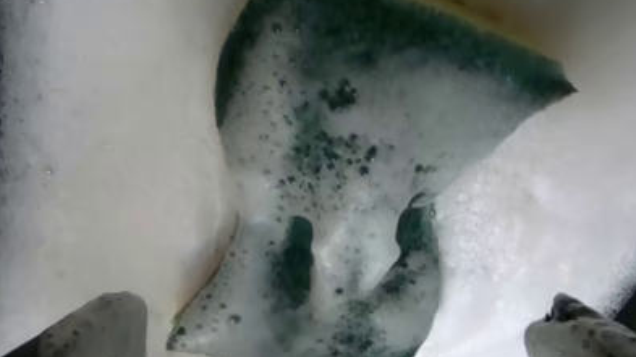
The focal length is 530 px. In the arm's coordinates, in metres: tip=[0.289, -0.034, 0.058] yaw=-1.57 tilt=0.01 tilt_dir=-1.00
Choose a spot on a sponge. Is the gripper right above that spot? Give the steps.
Sponge: pixel (364, 128)
Spot straight below the gripper: (331, 203)
Error right in the image ≈ 0.007 m
Error up in the image ≈ 0.021 m
Image right, in the arm's axes = (cos(yaw), sin(yaw)) = (cos(-1.57), sin(-1.57)) = (0.001, -1.000)
Image up, in the arm's axes = (-sin(yaw), cos(yaw)) = (1.000, 0.001)
Move = error right × image right + error up × image up = 0.007 × (0.001, -1.000) + 0.021 × (1.000, 0.001) = (0.021, -0.007) m
New position = tip + move = (0.289, -0.034) + (0.021, -0.007) = (0.310, -0.041) m
Length of the move = √(0.021² + (-0.007)²) = 0.022 m
Lined up (within 0.02 m)? 0.022 ≥ 0.02, so no
